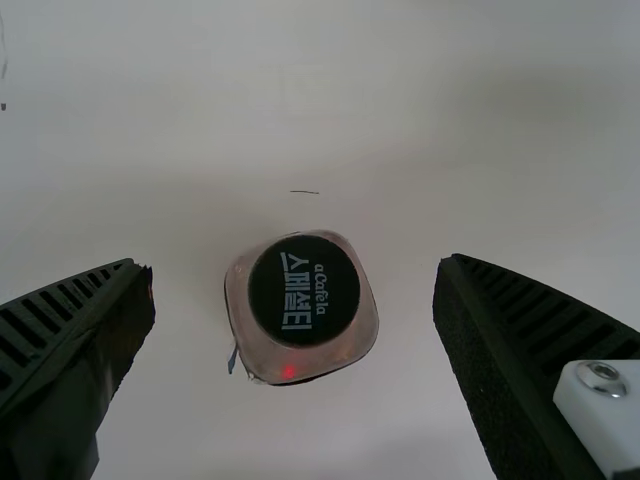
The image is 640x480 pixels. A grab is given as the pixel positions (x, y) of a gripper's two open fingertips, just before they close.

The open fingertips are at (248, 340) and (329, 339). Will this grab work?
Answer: No

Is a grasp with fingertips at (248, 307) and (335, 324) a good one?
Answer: No

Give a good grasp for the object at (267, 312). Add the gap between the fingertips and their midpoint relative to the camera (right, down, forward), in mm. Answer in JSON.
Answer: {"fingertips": [[213, 302], [370, 329]], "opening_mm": 66, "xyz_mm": [-11, 34, 160]}

